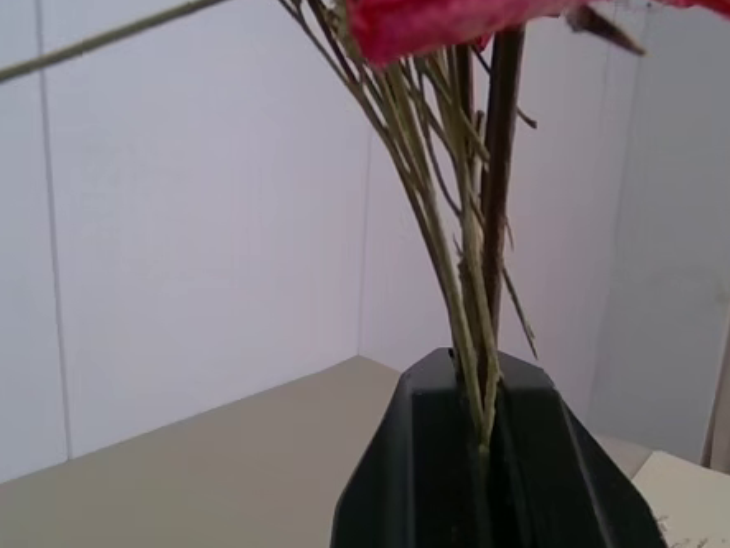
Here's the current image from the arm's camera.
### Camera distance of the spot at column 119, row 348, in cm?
It's roughly 59.0 cm from the lens.

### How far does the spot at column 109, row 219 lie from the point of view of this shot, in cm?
About 56.4 cm.

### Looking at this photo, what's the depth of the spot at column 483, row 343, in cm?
I'd estimate 7.3 cm.

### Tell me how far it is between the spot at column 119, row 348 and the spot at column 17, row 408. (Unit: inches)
approx 3.8 in

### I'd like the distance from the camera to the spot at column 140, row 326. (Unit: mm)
The camera is 606 mm from the spot at column 140, row 326.

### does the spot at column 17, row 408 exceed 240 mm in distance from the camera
yes

